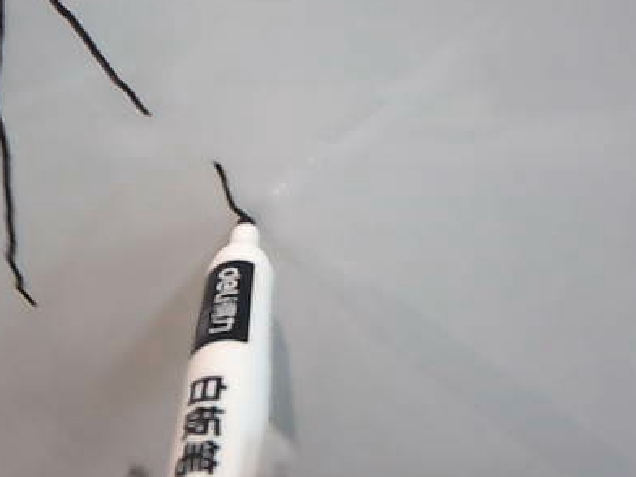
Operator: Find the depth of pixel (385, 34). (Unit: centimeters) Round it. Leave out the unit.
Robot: 15
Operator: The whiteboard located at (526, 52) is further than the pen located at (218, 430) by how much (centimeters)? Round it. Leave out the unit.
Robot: 3
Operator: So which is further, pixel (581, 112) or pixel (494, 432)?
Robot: pixel (494, 432)
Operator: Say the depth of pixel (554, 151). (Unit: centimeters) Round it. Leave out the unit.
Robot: 15
